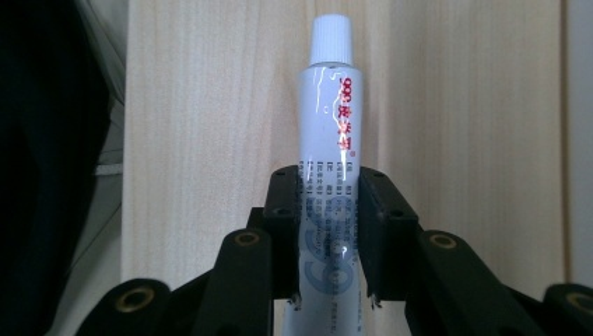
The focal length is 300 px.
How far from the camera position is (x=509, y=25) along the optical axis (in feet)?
0.409

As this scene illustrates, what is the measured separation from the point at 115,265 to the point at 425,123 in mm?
229

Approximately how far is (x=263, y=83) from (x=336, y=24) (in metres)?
0.043

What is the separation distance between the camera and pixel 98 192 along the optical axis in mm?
227

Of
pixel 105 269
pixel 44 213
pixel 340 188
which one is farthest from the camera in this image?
pixel 105 269

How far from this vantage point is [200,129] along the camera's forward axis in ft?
0.433

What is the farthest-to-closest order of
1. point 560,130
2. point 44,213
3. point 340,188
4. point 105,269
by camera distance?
point 105,269
point 44,213
point 560,130
point 340,188

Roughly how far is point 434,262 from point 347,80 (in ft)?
0.190

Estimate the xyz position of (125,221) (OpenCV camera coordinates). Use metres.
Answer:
(-0.075, 0.023, 0.133)

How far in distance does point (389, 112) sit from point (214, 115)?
75 mm

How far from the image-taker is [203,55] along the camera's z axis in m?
0.133

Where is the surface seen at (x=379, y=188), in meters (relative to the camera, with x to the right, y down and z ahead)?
(0.024, 0.006, 0.087)

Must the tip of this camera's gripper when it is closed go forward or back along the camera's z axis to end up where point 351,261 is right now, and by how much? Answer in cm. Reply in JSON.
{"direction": "back", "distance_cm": 1.9}

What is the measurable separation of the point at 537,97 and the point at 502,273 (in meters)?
0.073

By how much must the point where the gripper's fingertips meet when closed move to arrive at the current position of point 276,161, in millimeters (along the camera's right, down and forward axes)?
(-17, -11, 17)

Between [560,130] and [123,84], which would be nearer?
[560,130]

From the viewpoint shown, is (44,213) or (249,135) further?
(44,213)

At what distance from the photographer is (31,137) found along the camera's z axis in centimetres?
18.3

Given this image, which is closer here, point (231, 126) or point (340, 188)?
point (340, 188)

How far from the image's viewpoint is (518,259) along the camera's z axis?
122 millimetres

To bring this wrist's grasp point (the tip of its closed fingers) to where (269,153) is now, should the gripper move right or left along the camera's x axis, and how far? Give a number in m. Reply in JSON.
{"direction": "left", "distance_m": 0.020}

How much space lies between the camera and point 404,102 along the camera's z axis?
0.127 m

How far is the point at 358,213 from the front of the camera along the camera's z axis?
0.314 feet

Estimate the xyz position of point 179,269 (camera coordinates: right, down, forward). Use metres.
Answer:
(-0.050, 0.043, 0.131)

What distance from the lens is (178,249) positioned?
5.16 inches

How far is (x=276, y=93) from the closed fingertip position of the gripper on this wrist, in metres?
0.048
